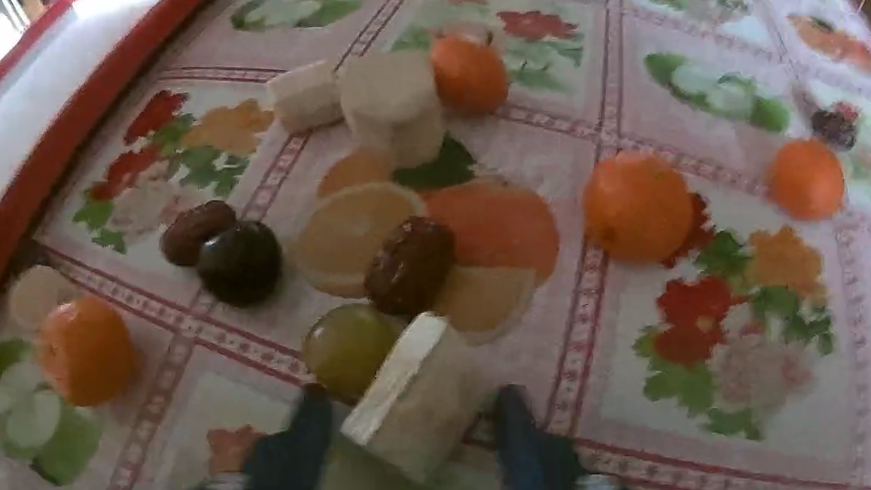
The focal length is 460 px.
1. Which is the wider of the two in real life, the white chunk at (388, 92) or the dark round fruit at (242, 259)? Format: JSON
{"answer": "white chunk"}
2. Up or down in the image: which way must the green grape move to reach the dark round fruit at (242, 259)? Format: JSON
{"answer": "up"}
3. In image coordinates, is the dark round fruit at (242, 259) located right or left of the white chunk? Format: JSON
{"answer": "left"}
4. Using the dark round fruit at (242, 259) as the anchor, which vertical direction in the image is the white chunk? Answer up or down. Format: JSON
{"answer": "up"}
